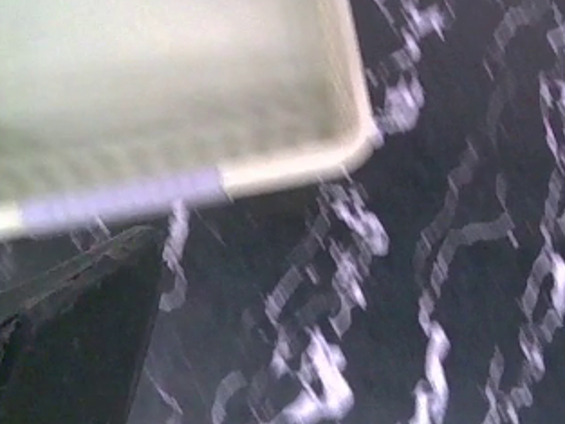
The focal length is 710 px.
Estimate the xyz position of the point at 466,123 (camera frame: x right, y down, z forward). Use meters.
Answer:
(0.100, -0.048, 0.372)

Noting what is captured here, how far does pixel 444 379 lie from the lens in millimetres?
353

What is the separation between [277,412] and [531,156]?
18.6 centimetres

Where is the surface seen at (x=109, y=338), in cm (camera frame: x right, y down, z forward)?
(-2.9, 2.1, 12.8)

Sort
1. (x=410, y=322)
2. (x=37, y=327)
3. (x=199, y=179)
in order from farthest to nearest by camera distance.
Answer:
(x=410, y=322), (x=199, y=179), (x=37, y=327)

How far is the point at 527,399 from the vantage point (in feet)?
1.14

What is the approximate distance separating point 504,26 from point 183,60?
0.585ft

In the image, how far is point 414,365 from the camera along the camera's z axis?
35.6 centimetres

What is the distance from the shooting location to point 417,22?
383 millimetres

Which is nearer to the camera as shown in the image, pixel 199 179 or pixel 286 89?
pixel 199 179

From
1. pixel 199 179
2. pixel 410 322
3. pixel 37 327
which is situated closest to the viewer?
pixel 37 327

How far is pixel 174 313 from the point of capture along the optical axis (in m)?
0.37

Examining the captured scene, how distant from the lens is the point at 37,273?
14.91 inches

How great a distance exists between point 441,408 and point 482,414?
0.82 inches

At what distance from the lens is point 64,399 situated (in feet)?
0.37

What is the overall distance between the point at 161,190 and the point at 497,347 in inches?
7.26

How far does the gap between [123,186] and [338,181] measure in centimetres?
12.0

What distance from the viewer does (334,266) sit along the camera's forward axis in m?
0.37

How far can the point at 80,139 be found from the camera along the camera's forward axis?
0.39m

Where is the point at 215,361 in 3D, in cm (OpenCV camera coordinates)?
(-3.2, 7.3, 36.4)

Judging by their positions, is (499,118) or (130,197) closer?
(130,197)

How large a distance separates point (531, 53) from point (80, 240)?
0.26 meters

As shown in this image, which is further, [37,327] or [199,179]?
[199,179]
